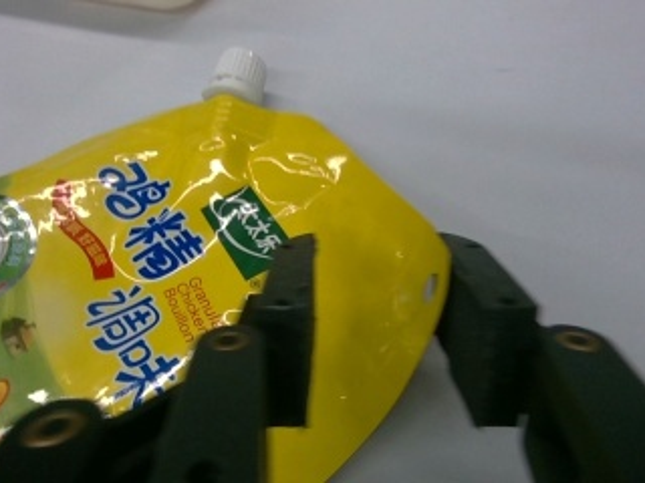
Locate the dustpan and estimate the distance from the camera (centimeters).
Not in this picture
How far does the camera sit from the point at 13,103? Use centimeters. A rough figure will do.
About 20 centimeters
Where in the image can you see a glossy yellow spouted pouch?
162,262
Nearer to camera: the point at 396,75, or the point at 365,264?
The point at 365,264
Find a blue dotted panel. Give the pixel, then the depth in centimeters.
Not in view
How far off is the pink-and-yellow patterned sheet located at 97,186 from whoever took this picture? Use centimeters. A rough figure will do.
Not visible
